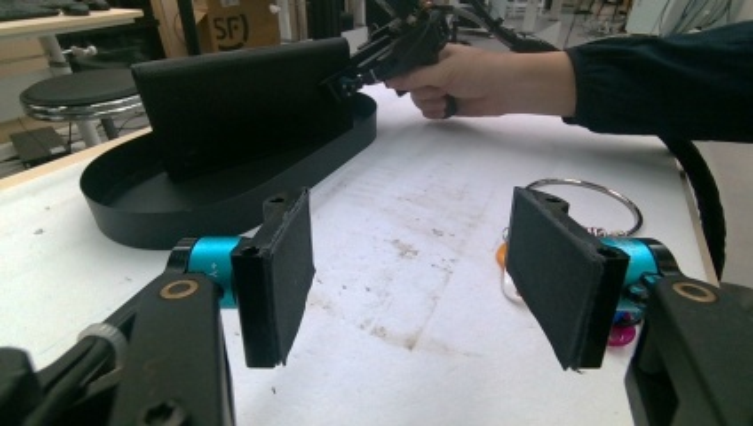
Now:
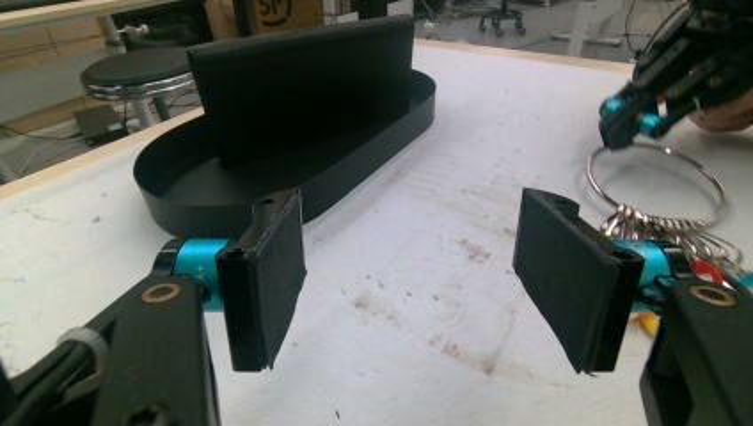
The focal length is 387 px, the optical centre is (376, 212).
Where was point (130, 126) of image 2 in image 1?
[74, 149]
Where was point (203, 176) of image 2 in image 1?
[151, 189]
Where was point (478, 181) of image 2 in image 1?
[412, 190]
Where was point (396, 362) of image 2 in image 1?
[329, 345]
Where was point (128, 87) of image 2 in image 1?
[74, 108]
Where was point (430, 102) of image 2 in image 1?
[372, 120]
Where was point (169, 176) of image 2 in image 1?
[117, 189]
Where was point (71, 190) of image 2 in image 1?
[11, 205]
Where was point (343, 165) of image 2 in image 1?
[287, 176]
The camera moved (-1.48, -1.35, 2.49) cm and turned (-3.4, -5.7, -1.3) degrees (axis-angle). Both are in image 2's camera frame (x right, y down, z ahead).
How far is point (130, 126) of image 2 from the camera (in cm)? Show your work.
Same point in image 1: (74, 149)
Lens distortion: small
Without the rotation = (74, 149) rotated by (3.4, 5.7, 1.3) degrees = (130, 124)
Parallax in y = 124 - 126 = -2 px, too small to triangulate
Depth: about 185.4 cm
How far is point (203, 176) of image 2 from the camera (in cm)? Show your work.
Same point in image 1: (151, 189)
Lens distortion: small
Without the rotation = (151, 189) rotated by (3.4, 5.7, 1.3) degrees = (200, 163)
Parallax in y = 163 - 176 = -13 px
Pixels from centre = 163 - 212 = -49 px
Depth = (focal length * move down - pixels from centre * move ahead) / parallax = (387 * (-1.35) - (-49) * 2.49) / (-13) = (-522.45 - (-122.01)) / (-13) = -400.44 / (-13) = 30.8 cm
